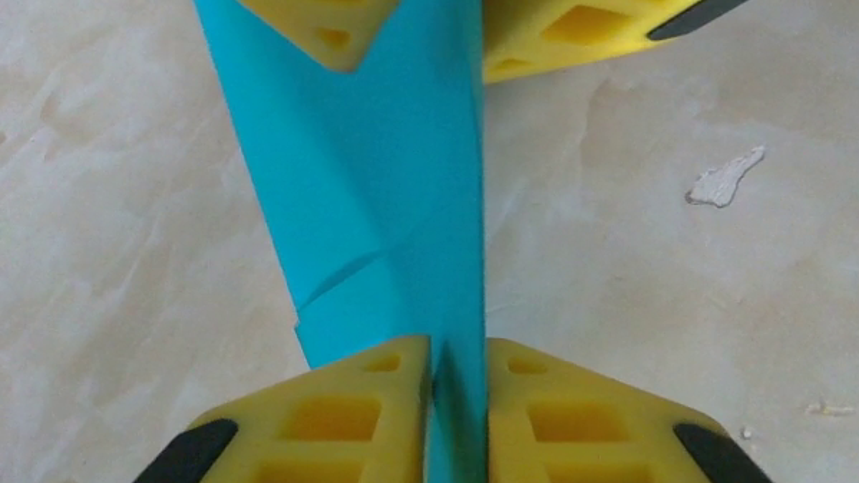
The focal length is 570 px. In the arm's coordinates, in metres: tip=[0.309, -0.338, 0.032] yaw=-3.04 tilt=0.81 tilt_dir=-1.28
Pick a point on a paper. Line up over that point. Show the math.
Paper: pixel (375, 184)
Where the gripper would land: (454, 365)
Error right in the picture ≈ -0.019 m
Error up in the picture ≈ 0.035 m
Picture right, in the arm's axes = (cos(yaw), sin(yaw)) = (cos(-3.04), sin(-3.04)) = (-0.995, -0.101)
Picture up, in the arm's axes = (-sin(yaw), cos(yaw)) = (0.101, -0.995)
Move = error right * picture right + error up * picture up = -0.019 * (-0.995, -0.101) + 0.035 * (0.101, -0.995) = (0.022, -0.033) m
Target = tip + move = (0.309, -0.338) + (0.022, -0.033) = (0.331, -0.371) m
Length of the move = sqrt(0.022^2 + (-0.033)^2) = 0.040 m
Lined up already (within 0.02 m)? 0.040 >= 0.02, so no
